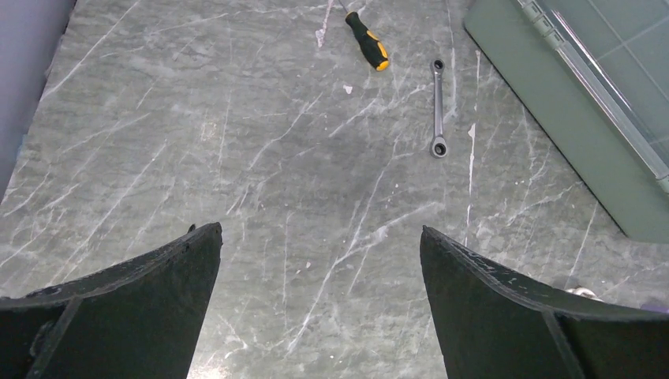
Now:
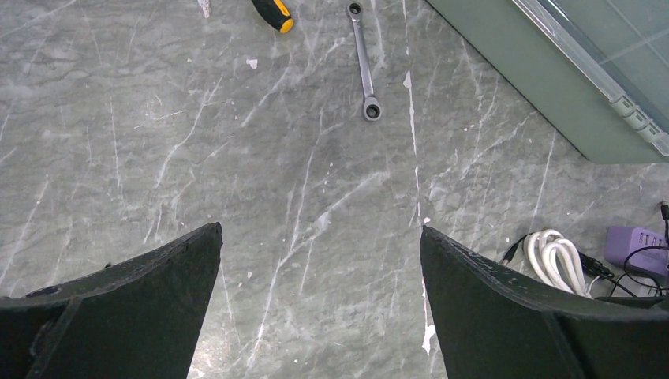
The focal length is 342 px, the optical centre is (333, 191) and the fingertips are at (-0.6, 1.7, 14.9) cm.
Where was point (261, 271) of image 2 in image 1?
[319, 264]
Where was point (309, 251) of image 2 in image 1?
[364, 257]
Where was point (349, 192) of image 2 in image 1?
[407, 213]
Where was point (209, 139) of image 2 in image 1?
[300, 141]
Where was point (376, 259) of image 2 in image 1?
[421, 279]
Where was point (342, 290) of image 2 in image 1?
[386, 300]
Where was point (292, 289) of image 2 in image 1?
[342, 287]
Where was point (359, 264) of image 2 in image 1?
[405, 279]
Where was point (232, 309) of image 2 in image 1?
[286, 292]
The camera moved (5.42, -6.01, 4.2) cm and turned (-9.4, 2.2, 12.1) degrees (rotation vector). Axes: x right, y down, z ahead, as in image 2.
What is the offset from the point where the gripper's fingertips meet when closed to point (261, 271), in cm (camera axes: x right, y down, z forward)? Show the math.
Match in image 1: (319, 264)
Lens distortion: small
Without the rotation = (319, 264) rotated by (9.4, -2.2, -12.1) degrees = (316, 210)
Disparity in y = 210 - 271 = -61 px
Pixels from centre = 210 - 191 = 19 px
Depth = (focal length * move down - pixels from centre * move ahead) / disparity = (342 * (-6.01) - 19 * 4.2) / (-61) = (-2055.42 - 79.8) / (-61) = -2135.22 / (-61) = 35.0 cm
Right of the camera = (x - centre x) * depth / focal length = (261 - 333) * 35.0 / 342 = -7.4 cm
Down from the camera = (y - centre y) * depth / focal length = (271 - 191) * 35.0 / 342 = 8.2 cm
Offset = (right, down, depth) - fingertips = (-7.4, 8.2, 35.0) - (-0.6, 1.7, 14.9) = (-6.8, 6.5, 20.1) cm
Between the fingers? no
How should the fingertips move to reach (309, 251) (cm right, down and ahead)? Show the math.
Match in image 1: (364, 257)
Lens distortion: small
Without the rotation = (364, 257) rotated by (9.4, -2.2, -12.1) degrees = (358, 194)
Disparity in y = 194 - 251 = -57 px
Pixels from centre = 194 - 191 = 3 px
Depth = (focal length * move down - pixels from centre * move ahead) / disparity = (342 * (-6.01) - 3 * 4.2) / (-57) = (-2055.42 - 12.6) / (-57) = -2068.02 / (-57) = 36.3 cm
Right of the camera = (x - centre x) * depth / focal length = (309 - 333) * 36.3 / 342 = -2.5 cm
Down from the camera = (y - centre y) * depth / focal length = (251 - 191) * 36.3 / 342 = 6.4 cm
Offset = (right, down, depth) - fingertips = (-2.5, 6.4, 36.3) - (-0.6, 1.7, 14.9) = (-1.9, 4.7, 21.4) cm
Between the fingers? no
